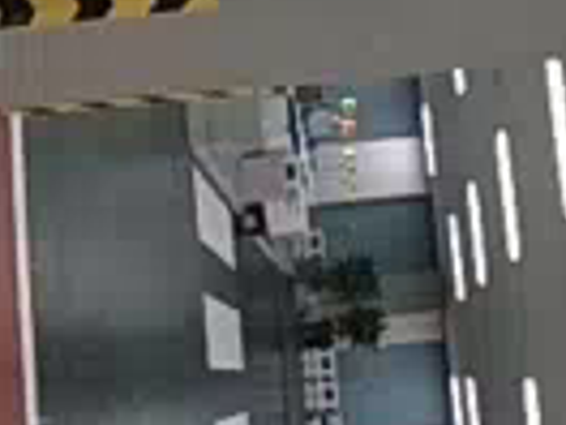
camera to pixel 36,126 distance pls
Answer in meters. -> 3.675 m
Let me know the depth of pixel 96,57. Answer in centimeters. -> 265.8 cm
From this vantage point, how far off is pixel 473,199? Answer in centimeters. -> 974.5 cm
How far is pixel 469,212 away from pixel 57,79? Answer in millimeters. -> 7465 mm
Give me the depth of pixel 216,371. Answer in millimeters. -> 7102 mm
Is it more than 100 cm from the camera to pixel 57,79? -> yes
